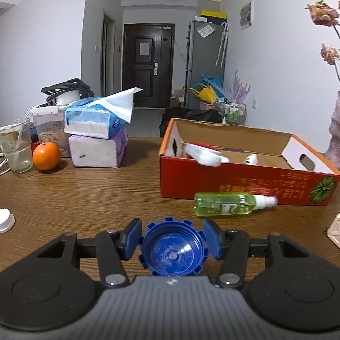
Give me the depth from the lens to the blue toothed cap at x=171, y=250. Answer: 14.2 cm
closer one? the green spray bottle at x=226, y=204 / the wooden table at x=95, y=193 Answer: The green spray bottle
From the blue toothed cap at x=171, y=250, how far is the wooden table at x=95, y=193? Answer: 20.4 cm
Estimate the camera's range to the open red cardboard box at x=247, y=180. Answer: 27.1 cm
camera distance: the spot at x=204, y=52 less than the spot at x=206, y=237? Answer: Nope
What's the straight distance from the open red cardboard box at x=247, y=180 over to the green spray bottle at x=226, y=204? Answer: 5.1 cm
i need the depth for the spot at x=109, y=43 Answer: 323.0 cm
